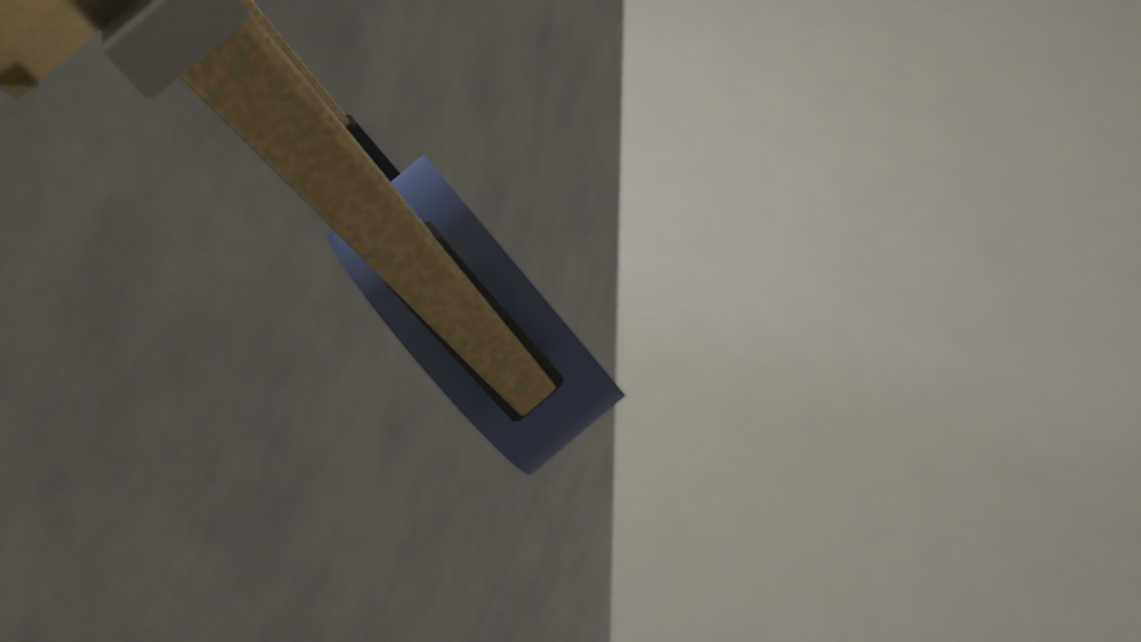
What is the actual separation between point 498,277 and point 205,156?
0.830ft

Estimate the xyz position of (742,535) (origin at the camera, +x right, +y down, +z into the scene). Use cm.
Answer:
(18.3, 22.9, 139.3)

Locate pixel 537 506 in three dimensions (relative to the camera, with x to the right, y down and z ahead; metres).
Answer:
(-0.021, 0.120, 0.843)

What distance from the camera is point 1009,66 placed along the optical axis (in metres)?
2.109

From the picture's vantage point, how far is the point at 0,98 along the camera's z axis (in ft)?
1.048

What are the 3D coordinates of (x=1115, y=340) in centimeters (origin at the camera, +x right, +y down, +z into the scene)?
(67.5, 2.5, 161.8)

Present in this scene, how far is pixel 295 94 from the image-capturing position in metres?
0.139

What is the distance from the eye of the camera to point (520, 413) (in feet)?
0.571

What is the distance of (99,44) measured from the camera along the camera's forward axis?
0.347 meters

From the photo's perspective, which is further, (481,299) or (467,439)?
(467,439)

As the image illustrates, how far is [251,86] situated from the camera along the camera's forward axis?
0.447 feet

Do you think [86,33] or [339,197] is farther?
[339,197]

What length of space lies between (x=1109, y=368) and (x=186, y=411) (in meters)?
1.389

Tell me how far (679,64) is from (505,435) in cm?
199.2

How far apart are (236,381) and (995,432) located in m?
1.214

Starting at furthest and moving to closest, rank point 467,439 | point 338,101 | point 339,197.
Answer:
1. point 467,439
2. point 338,101
3. point 339,197

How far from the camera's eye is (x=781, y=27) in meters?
2.210

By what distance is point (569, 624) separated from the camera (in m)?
1.005

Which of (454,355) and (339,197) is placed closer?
(339,197)

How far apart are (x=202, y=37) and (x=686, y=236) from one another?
1684 millimetres

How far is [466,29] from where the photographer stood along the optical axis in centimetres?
56.0

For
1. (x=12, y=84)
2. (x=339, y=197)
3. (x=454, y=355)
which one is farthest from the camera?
(x=454, y=355)

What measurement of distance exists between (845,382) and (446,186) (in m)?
1.428
